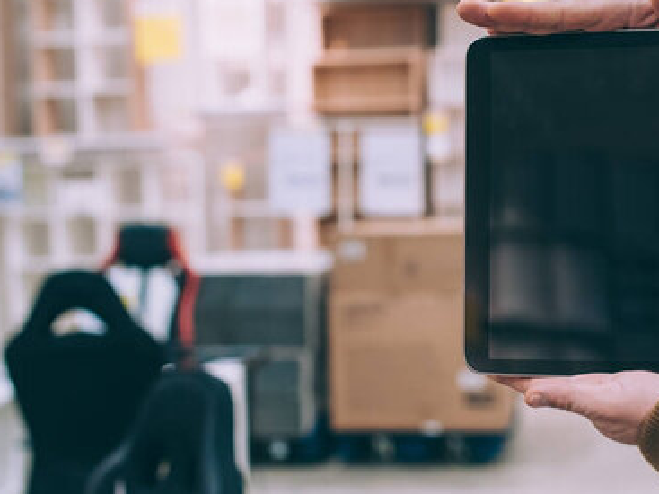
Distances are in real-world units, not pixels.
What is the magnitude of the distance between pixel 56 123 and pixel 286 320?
126 inches

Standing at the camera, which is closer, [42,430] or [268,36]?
[42,430]

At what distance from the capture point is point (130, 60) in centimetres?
687

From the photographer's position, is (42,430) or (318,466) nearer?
(42,430)

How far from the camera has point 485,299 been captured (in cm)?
76

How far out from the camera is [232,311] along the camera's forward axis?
16.2 ft

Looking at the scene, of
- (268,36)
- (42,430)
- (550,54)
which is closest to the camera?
(550,54)

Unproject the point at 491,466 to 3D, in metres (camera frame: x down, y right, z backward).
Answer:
(1.08, 0.79, -4.74)

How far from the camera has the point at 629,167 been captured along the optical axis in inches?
28.5

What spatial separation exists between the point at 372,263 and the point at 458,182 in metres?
1.51

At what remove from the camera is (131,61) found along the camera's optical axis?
687cm

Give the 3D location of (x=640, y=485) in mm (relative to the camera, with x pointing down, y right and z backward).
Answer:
(1075, 1396, -4293)

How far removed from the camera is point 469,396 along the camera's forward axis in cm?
467

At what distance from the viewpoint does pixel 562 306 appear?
29.2 inches

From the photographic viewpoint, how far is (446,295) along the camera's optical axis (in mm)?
4688

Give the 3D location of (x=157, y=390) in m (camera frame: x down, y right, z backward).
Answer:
(0.29, -0.35, -2.02)

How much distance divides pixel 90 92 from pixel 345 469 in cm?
350

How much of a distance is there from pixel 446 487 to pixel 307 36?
11.9ft

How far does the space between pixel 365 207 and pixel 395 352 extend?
3.69ft

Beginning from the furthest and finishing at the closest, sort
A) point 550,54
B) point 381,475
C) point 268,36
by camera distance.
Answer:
point 268,36 → point 381,475 → point 550,54

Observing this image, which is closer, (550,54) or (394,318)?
(550,54)

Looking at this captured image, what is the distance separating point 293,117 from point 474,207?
20.0ft

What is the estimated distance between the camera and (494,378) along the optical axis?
75 centimetres
